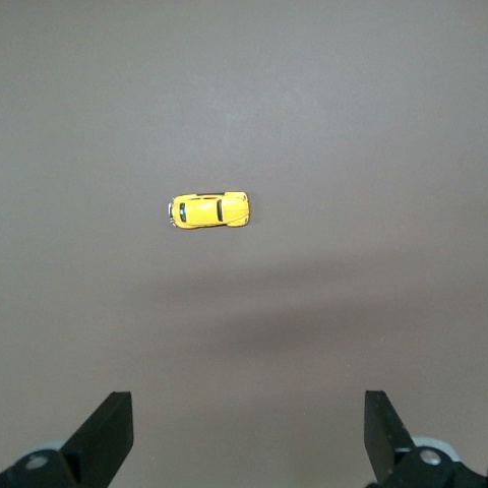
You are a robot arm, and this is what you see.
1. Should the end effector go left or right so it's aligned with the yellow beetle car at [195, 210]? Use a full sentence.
To reach the yellow beetle car at [195, 210], the hand has to go left.
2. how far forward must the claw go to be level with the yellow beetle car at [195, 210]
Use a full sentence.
The along-axis distance from the fingertips to the yellow beetle car at [195, 210] works out to 14.9 in.
